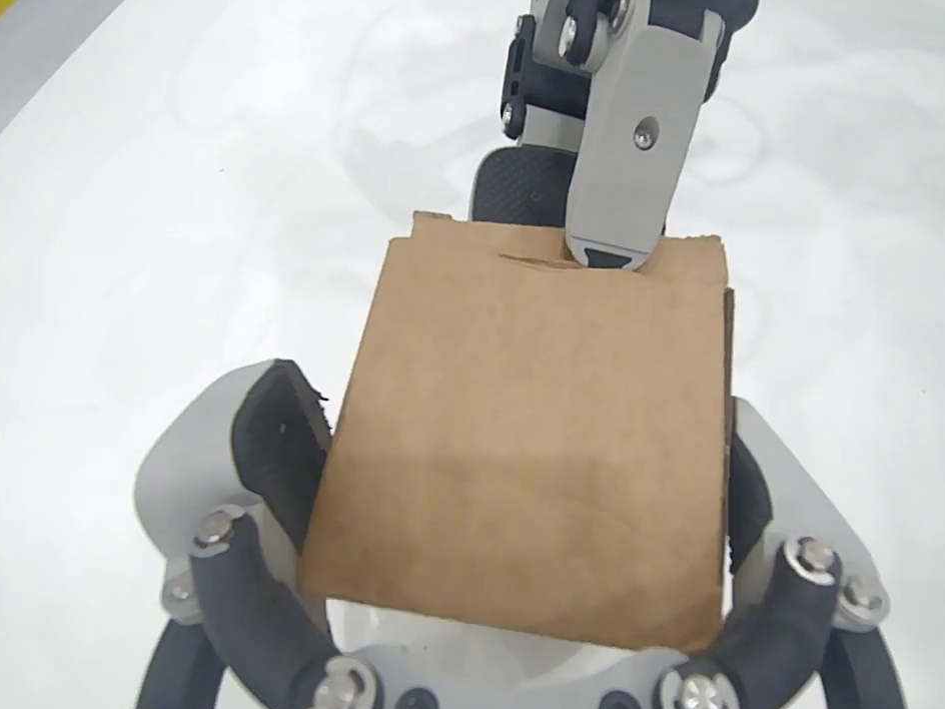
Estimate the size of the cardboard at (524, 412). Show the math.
Real span ≈ 8.8 cm
Edges: (507, 628), (540, 229)
Span in the image = sqrt((540 - 507)^2 + (628 - 229)^2) = 400 px
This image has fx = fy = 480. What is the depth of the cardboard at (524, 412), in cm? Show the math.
Distance from the camera = focal length * real span / span in the image = 480 * 8.8 / 400 = 10.6 cm
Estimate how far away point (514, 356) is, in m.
0.110
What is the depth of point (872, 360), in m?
0.213
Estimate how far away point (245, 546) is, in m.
0.074
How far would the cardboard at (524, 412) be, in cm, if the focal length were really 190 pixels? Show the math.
Distance from the camera = focal length * real span / span in the image = 190 * 8.8 / 400 = 4.2 cm
